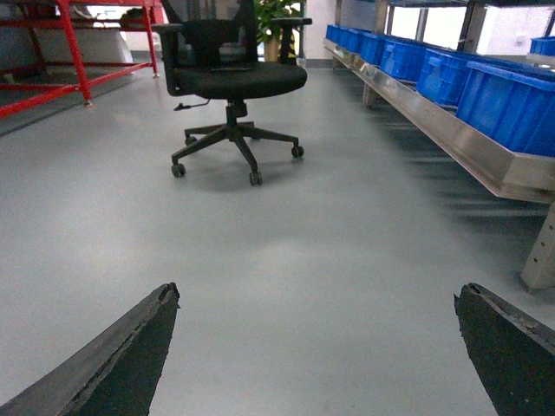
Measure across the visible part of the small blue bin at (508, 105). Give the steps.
True size ≈ 17.3 cm
Edge pixels: (504, 146), (513, 72)
Size in the image = √((513 − 504)² + (146 − 72)²) = 75 px
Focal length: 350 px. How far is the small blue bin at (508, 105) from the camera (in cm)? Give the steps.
Distance from the camera = focal length × true size ÷ size in the image = 350 × 17.3 ÷ 75 = 80.7 cm
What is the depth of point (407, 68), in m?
1.580
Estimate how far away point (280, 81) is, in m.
1.386
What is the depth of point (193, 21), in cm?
151.7
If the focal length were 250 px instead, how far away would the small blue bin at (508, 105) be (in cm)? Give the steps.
Distance from the camera = focal length × true size ÷ size in the image = 250 × 17.3 ÷ 75 = 57.7 cm
